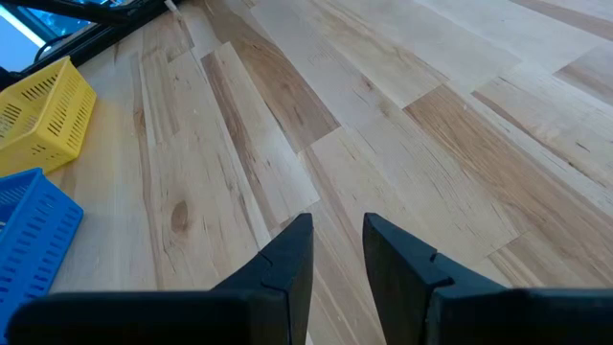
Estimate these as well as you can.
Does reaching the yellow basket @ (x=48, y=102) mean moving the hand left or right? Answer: The yellow basket @ (x=48, y=102)? left.
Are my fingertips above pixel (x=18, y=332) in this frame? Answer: Yes.
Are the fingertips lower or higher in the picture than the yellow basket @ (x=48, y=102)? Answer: In the picture, the fingertips appear lower than the yellow basket @ (x=48, y=102).
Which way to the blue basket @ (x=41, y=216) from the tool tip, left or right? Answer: Left!
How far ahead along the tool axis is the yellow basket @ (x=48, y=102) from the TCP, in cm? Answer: Looks like 26.1 centimetres.
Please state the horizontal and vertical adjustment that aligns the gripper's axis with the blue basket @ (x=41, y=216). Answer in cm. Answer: Go 24.2 centimetres to the left and 7.2 centimetres down.
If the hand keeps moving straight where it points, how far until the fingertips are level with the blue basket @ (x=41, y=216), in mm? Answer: The blue basket @ (x=41, y=216): 138 millimetres.
